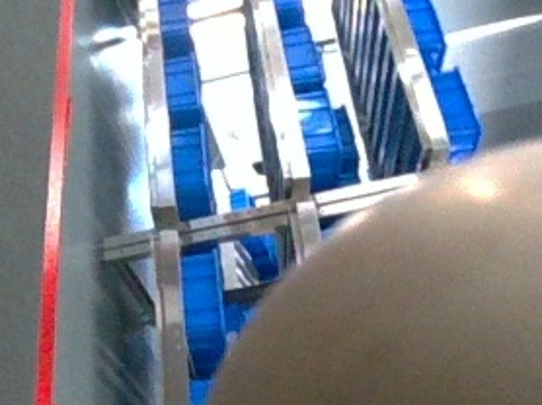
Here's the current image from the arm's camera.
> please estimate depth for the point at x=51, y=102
0.604 meters
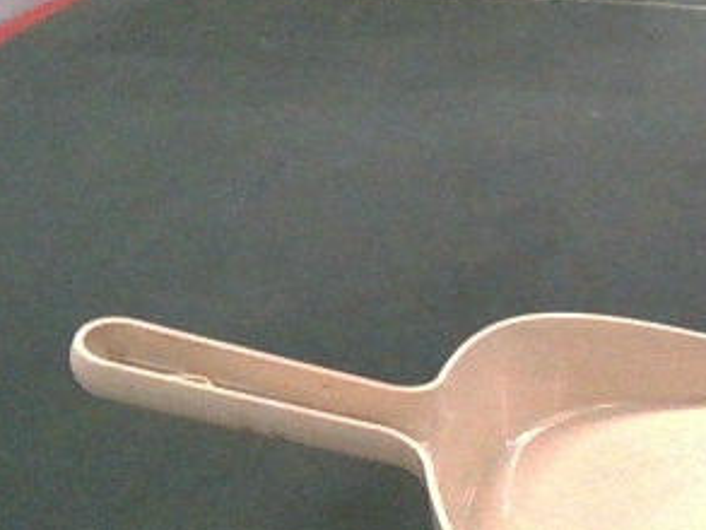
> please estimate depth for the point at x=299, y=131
0.866 meters
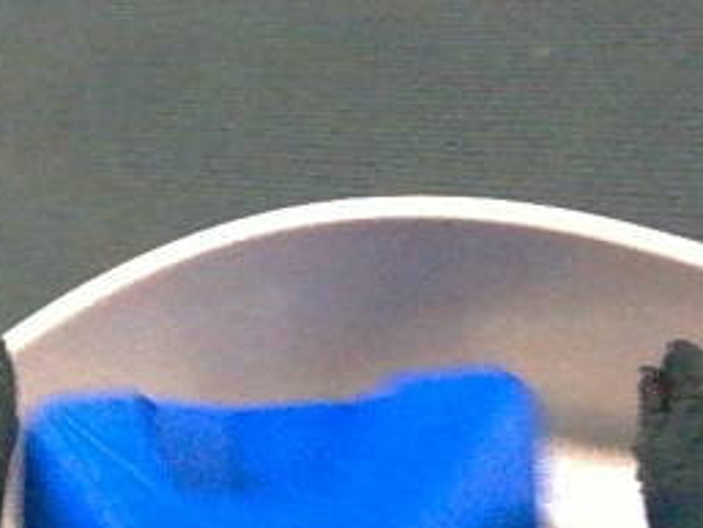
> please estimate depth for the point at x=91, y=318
0.159 meters
